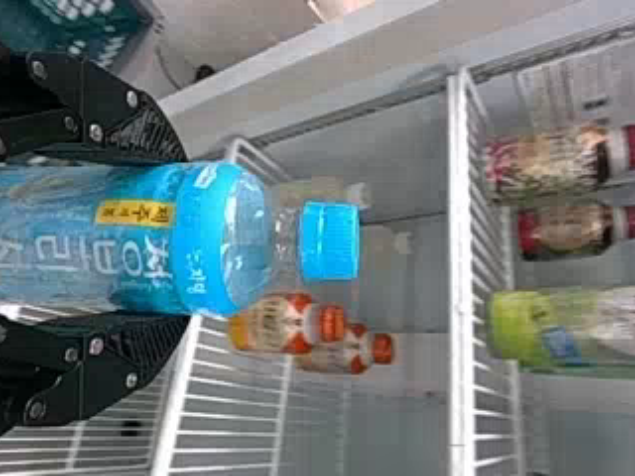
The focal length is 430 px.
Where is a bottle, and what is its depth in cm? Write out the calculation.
Pixel: (169, 238)
Edges: (162, 167), (162, 312)
Apparent size = 312 − 167 = 145 px
Real size ≈ 5.6 cm
Distance from the camera = focal length × real size ÷ apparent size = 430 × 5.6 ÷ 145 = 16.6 cm
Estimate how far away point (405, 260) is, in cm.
73.2
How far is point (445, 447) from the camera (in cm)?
59.1
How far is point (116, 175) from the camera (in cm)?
16.7
